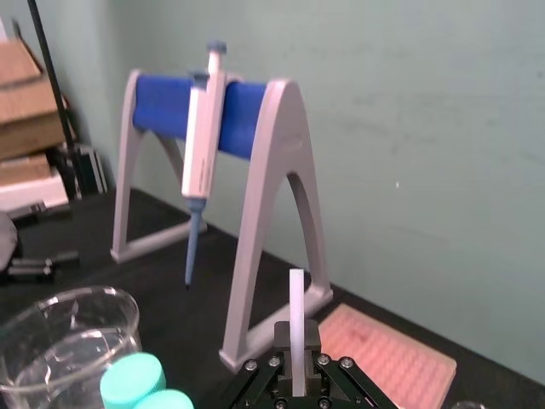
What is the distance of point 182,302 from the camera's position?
43.5cm

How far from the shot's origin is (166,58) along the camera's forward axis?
100.1cm

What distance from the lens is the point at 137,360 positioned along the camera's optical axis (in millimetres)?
203

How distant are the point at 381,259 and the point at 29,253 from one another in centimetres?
65.9

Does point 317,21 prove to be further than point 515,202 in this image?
Yes

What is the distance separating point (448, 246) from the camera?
61.8 centimetres

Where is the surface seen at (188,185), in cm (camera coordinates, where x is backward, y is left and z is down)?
(-32.8, 8.5, -2.4)

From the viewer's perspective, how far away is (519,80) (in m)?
0.472

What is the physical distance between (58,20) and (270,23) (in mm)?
1233

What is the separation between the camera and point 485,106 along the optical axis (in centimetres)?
50.9

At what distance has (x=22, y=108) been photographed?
143.2 centimetres

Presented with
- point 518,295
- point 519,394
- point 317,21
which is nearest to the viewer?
point 519,394

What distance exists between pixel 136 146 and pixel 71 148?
0.694 meters

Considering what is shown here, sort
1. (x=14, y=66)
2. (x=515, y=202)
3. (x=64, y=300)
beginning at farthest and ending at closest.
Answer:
(x=14, y=66), (x=515, y=202), (x=64, y=300)

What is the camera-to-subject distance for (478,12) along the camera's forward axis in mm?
479

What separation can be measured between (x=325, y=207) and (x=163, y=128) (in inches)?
17.89

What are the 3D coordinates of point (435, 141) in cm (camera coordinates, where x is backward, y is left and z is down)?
(-57.4, -27.5, -11.7)

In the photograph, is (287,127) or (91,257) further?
(91,257)

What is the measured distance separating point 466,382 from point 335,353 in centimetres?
14.3

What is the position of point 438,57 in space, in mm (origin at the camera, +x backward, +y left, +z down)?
(-530, -260, -243)

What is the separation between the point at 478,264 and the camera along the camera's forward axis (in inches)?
23.31

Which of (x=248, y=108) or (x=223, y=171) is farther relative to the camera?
(x=223, y=171)

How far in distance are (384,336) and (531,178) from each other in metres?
0.377
